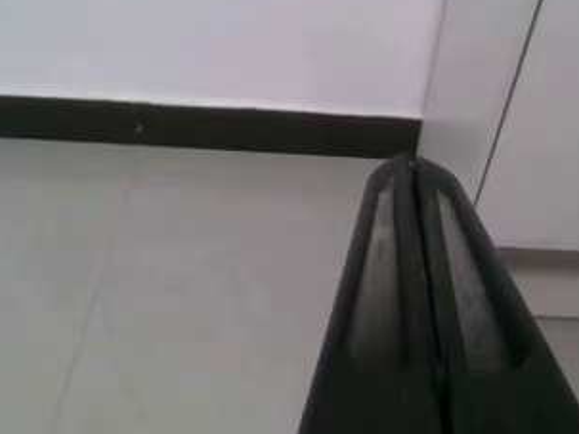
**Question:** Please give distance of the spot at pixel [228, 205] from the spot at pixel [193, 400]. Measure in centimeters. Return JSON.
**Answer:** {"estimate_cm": 23.1}

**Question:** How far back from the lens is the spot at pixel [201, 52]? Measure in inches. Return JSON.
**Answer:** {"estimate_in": 26.8}

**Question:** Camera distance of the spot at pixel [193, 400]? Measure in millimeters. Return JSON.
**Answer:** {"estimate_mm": 574}

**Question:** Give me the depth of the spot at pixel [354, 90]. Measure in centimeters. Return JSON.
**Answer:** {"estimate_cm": 70.5}

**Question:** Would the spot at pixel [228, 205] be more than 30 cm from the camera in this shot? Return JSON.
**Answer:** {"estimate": true}

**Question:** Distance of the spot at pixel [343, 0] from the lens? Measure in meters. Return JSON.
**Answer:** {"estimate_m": 0.628}

